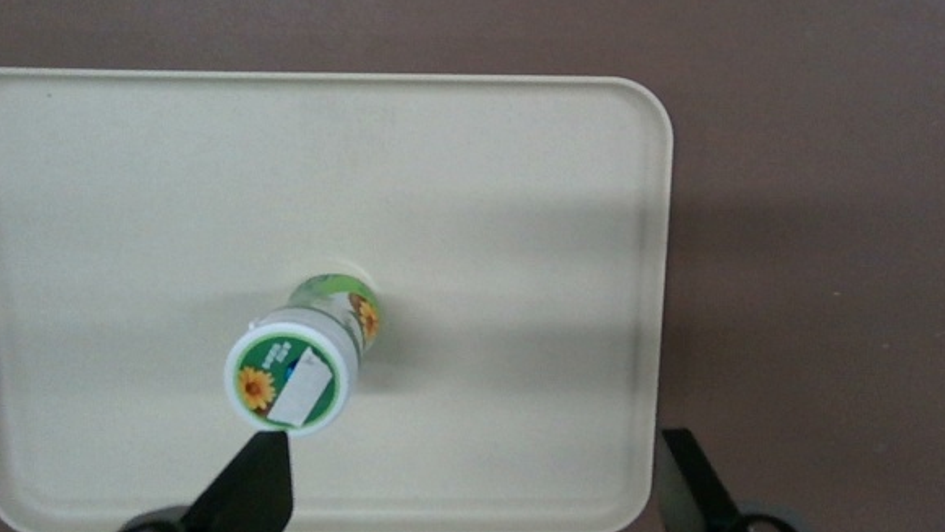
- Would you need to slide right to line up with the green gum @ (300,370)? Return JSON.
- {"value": false}
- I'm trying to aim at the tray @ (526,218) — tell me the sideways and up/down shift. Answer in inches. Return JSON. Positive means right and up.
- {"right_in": 0.5, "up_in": 1.1}
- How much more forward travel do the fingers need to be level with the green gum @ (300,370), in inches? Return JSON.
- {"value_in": 4.4}
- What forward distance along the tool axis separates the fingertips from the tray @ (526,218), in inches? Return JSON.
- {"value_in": 7.7}
